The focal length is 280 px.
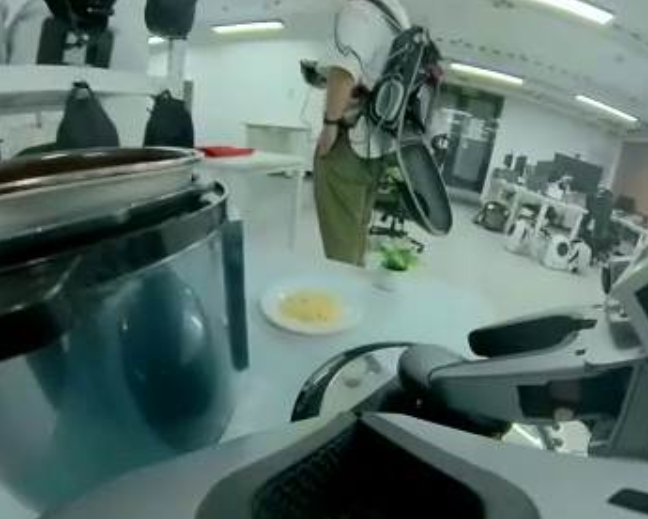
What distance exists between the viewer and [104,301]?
10.0 cm

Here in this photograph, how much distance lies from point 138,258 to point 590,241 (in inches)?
185.98

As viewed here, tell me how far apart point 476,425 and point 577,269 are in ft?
12.961

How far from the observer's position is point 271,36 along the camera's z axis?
3.626 metres

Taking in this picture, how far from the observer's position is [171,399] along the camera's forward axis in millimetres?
141

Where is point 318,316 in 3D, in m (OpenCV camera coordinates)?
(-0.009, 0.080, 0.391)

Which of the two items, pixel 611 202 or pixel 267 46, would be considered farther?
pixel 267 46

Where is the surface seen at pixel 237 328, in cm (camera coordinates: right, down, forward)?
(-6.9, 5.4, 22.1)

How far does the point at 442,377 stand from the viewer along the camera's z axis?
0.512 feet

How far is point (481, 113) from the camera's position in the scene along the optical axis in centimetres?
427.1

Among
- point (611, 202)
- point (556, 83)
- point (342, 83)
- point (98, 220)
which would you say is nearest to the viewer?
point (98, 220)

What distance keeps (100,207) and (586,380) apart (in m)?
0.222

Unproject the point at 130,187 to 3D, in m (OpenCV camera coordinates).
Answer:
(-0.086, -0.032, 0.114)

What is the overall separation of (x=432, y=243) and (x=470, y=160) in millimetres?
2720

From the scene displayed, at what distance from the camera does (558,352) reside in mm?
113

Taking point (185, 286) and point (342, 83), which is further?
point (342, 83)

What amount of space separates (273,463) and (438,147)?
8.830 feet

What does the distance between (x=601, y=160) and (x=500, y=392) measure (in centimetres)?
623.1

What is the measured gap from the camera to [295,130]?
3936mm

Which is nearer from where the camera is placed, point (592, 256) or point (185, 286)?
point (185, 286)

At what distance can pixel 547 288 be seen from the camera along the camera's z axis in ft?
7.329

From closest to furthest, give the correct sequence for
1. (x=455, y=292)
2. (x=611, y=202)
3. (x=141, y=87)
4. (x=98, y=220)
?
(x=98, y=220) → (x=455, y=292) → (x=141, y=87) → (x=611, y=202)

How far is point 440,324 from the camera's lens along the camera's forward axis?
40.5 cm
